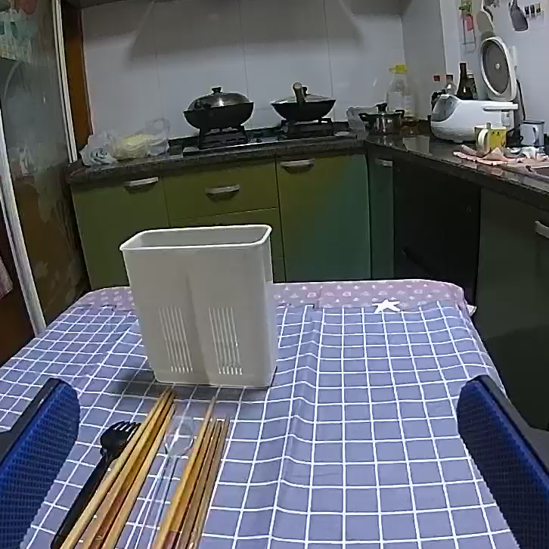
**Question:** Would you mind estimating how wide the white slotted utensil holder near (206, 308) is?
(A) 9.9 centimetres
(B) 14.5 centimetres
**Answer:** (B)

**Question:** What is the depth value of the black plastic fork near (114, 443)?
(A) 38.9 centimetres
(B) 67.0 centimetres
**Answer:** (A)

